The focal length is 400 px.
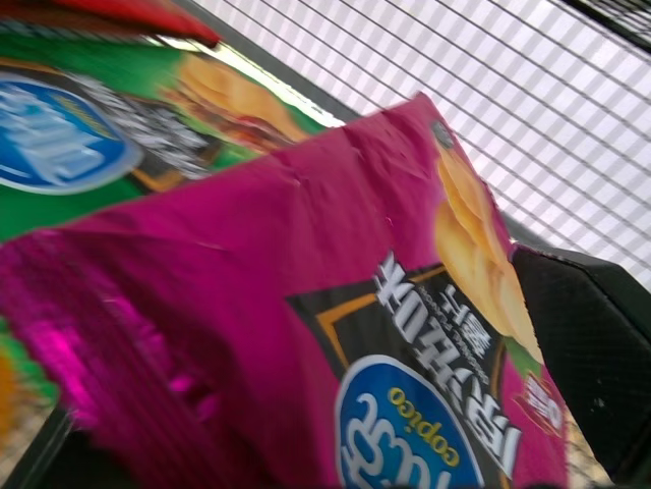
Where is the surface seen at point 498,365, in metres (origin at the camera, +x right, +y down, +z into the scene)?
(0.058, 0.039, 0.130)

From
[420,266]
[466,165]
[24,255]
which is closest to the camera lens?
[24,255]

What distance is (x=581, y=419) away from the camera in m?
0.070

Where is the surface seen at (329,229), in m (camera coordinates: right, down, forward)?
(0.002, -0.003, 0.084)

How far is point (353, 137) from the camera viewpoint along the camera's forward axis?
0.110 m

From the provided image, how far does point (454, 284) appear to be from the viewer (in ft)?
0.422

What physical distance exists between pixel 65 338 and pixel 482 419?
12.3 cm

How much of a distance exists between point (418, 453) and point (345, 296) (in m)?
0.041

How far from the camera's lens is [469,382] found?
0.423 feet

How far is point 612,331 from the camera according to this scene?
0.065 meters

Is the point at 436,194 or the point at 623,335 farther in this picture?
the point at 436,194

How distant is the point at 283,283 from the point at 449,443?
0.183 ft

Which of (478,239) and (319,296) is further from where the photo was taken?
(478,239)

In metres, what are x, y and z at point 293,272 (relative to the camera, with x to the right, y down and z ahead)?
(-0.005, 0.005, 0.070)

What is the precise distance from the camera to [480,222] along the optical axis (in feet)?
0.448

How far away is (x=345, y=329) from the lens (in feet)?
0.243

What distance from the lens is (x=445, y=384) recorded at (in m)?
0.086

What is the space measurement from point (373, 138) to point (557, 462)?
9.4cm

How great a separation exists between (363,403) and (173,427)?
51mm

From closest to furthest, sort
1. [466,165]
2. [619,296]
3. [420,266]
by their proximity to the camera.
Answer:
[619,296] → [420,266] → [466,165]

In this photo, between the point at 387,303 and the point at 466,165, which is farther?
the point at 466,165

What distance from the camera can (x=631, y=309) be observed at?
0.065 m
